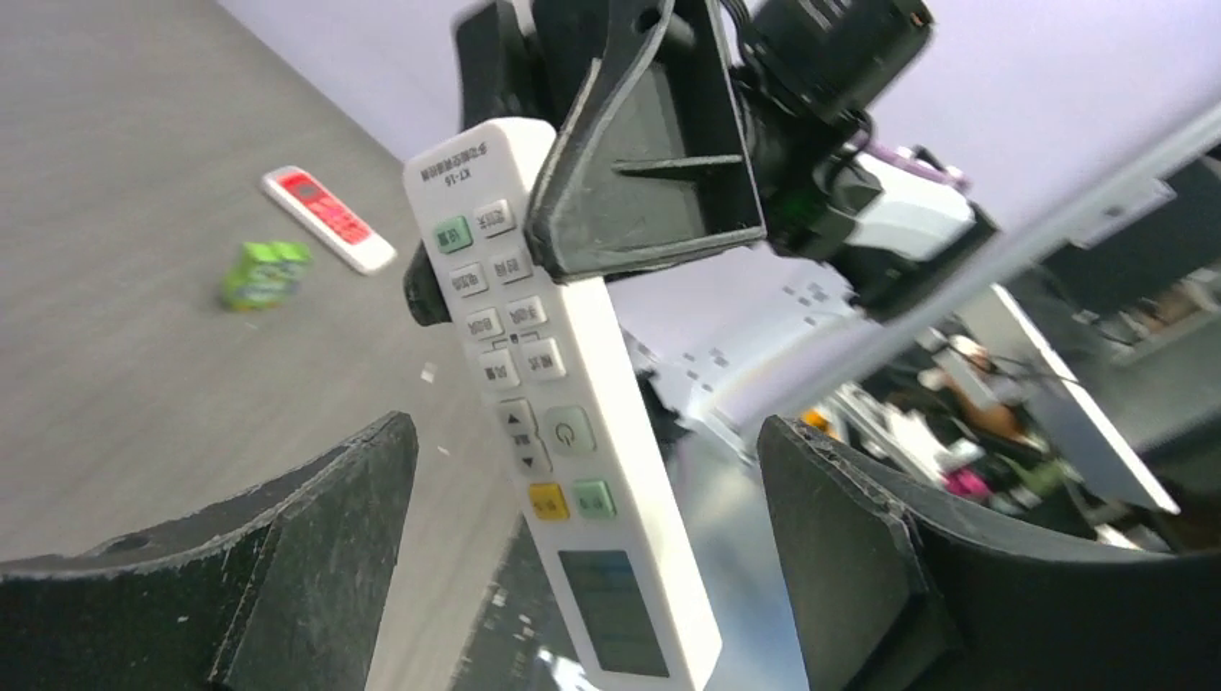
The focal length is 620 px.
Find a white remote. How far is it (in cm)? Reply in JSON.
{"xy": [540, 337], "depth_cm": 14.1}
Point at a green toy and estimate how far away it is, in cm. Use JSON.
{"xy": [265, 277], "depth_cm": 50.1}
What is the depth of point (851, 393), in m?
1.44
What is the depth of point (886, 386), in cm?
146.2
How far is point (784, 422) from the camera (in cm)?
13.2
